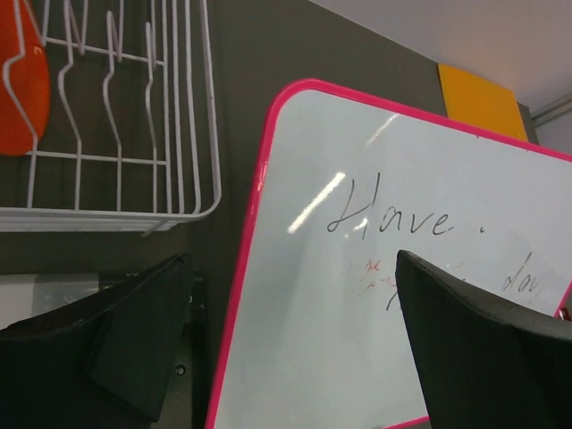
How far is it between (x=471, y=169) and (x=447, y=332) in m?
0.20

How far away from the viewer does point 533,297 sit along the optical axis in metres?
0.38

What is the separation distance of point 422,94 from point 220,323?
0.51 meters

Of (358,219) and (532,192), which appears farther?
(532,192)

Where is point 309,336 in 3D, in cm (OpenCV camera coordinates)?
(1.4, 8.8, 25.3)

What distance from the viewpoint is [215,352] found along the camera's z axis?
311 millimetres

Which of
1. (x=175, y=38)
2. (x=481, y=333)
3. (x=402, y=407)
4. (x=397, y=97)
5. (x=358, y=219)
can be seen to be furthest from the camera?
(x=397, y=97)

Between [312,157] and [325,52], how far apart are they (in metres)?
0.37

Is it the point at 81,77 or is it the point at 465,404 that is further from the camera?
the point at 81,77

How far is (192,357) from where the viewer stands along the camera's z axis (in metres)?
0.29

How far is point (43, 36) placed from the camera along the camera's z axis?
0.32m

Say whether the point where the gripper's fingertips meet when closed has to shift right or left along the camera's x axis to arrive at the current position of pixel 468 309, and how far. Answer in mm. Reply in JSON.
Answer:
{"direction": "right", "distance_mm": 43}

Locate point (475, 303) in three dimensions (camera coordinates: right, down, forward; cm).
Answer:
(4.7, 2.3, 8.9)

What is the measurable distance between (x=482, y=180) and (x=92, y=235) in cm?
32.4

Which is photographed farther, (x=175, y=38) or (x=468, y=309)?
(x=175, y=38)

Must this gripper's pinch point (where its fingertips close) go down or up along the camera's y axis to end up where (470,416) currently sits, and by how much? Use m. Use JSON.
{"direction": "down", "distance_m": 0.031}

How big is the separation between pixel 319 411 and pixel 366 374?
0.05 metres

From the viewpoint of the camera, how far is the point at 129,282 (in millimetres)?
106

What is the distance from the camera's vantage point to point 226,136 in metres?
0.39

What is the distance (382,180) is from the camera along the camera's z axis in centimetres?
23.2

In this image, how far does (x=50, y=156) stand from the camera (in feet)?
0.97

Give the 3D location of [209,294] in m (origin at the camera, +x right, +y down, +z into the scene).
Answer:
(-0.076, 0.074, 0.327)

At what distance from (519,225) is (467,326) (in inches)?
11.33

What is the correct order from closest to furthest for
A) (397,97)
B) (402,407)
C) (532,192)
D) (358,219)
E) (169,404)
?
(358,219) < (169,404) < (532,192) < (402,407) < (397,97)

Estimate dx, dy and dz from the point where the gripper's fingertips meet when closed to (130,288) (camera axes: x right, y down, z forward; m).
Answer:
(-0.047, 0.002, -0.048)

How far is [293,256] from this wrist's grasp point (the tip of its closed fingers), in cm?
7.3

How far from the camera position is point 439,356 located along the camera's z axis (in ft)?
0.34
